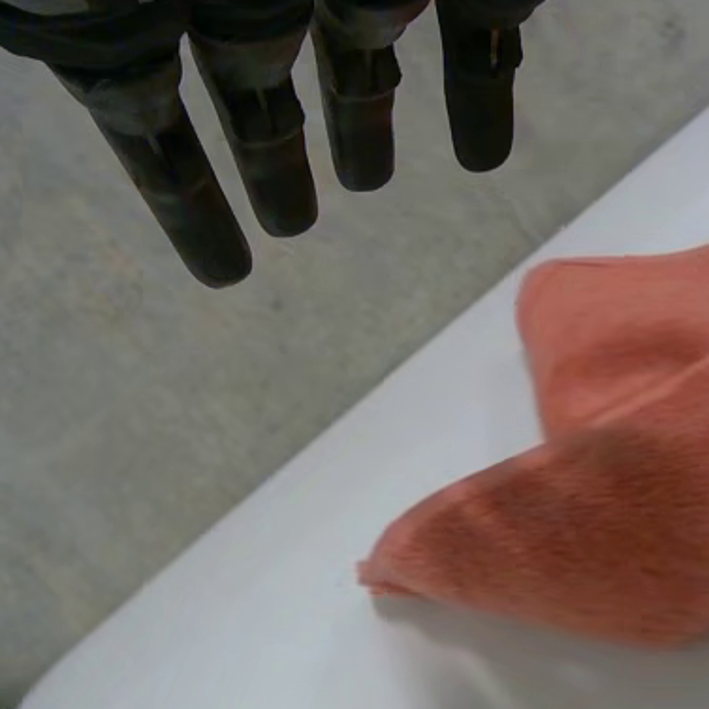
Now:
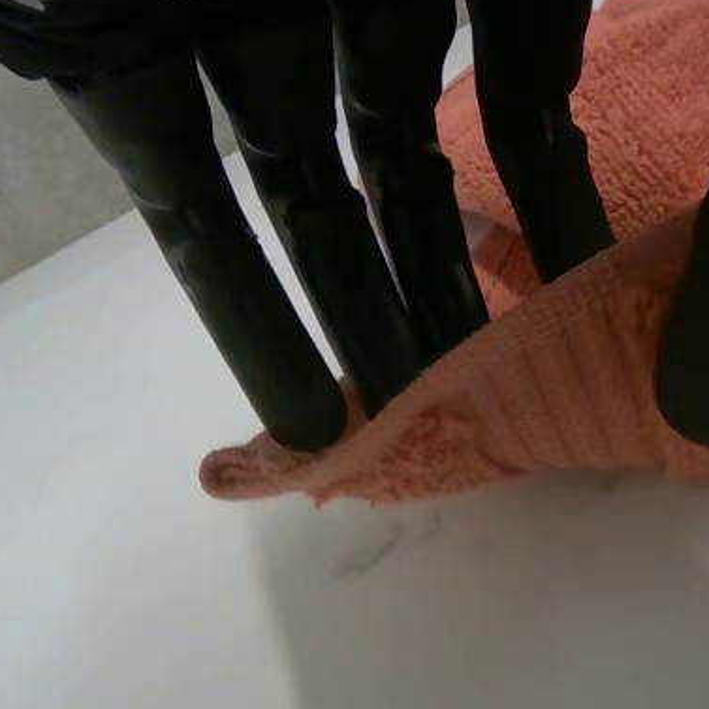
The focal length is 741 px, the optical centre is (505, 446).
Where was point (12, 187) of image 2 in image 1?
[85, 541]
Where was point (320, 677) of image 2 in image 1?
out of view
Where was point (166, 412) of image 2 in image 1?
out of view
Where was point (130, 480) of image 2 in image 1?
out of view
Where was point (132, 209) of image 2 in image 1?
[206, 536]
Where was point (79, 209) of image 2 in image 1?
[153, 545]
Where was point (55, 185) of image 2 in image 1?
[127, 528]
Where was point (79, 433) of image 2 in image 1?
out of view
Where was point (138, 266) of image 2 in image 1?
[225, 638]
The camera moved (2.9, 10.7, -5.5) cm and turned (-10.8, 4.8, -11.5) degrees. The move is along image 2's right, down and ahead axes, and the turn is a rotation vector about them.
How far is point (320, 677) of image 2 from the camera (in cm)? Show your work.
Match in image 1: out of view, so can't triangulate
Estimated depth ≈ 18.6 cm
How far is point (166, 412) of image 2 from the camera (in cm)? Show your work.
Match in image 1: out of view, so can't triangulate
Estimated depth ≈ 29.3 cm
